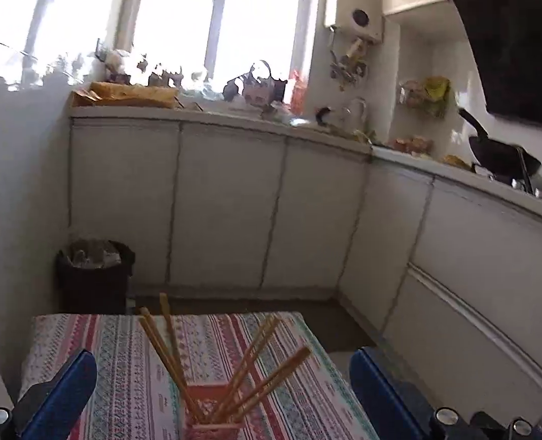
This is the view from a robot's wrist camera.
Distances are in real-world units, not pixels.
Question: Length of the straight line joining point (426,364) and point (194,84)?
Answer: 169.3 centimeters.

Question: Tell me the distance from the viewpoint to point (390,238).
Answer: 118.4 centimeters.

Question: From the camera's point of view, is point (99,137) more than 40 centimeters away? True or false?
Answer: True.

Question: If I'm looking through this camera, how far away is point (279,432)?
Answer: 41.0 centimeters.

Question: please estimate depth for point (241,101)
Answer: 156.1 centimeters.

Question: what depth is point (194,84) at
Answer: 158.0 centimeters.

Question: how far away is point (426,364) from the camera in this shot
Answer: 90.4 centimeters.

